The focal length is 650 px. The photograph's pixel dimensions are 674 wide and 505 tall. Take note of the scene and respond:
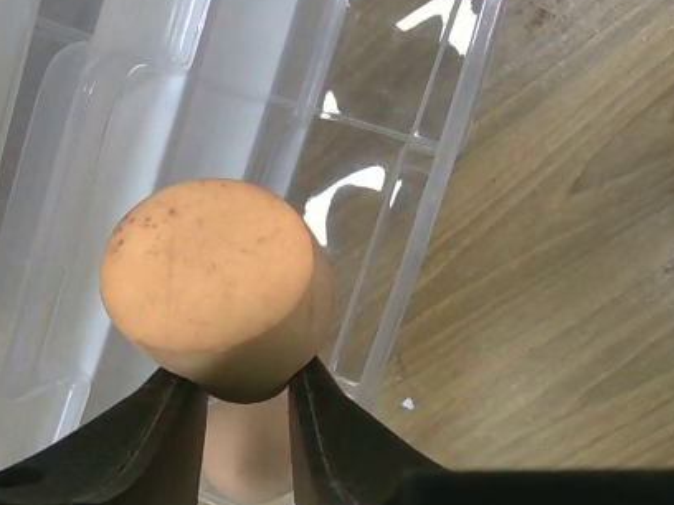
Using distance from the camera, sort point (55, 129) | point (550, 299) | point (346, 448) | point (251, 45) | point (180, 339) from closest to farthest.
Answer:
1. point (346, 448)
2. point (180, 339)
3. point (55, 129)
4. point (251, 45)
5. point (550, 299)

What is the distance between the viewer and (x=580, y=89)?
0.267m

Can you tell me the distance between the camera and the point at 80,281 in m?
0.159

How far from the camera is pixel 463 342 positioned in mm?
283

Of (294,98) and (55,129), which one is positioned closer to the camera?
(55,129)

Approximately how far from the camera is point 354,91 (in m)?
0.282

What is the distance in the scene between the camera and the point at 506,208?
27.6cm

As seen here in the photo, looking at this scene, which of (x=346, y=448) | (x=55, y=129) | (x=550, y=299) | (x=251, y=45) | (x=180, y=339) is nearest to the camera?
(x=346, y=448)

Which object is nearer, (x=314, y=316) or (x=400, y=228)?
(x=314, y=316)

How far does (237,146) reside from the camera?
0.720 ft

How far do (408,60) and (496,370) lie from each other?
0.137m

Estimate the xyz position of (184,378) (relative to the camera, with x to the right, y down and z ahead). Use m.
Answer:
(-0.028, 0.023, 0.115)

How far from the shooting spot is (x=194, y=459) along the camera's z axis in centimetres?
12.0

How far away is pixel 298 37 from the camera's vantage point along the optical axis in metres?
0.274

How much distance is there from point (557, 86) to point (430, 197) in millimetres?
66

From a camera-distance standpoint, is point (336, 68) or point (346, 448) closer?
point (346, 448)

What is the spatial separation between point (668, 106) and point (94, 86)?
0.218 metres

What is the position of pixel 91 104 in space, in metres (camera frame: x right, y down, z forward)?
(-0.056, -0.034, 0.145)

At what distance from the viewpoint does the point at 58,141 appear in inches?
5.47

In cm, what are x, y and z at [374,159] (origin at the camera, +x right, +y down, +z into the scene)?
(1.5, -4.0, 28.3)

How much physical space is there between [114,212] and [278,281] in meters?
0.069

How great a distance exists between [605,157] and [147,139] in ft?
0.621

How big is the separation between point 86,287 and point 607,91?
0.212 meters
